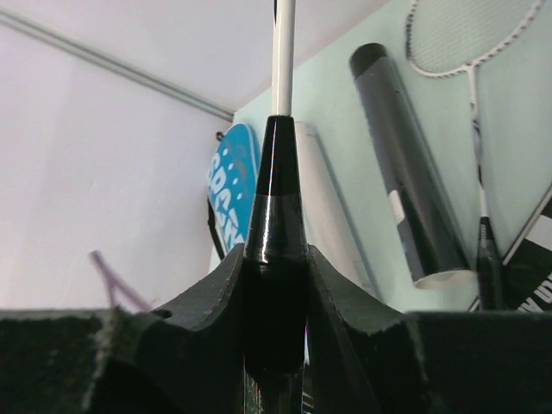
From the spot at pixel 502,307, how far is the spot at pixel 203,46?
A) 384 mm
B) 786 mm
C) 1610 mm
B
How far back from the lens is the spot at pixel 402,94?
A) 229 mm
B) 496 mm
B
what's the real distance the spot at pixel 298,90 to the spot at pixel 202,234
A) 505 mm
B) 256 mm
A
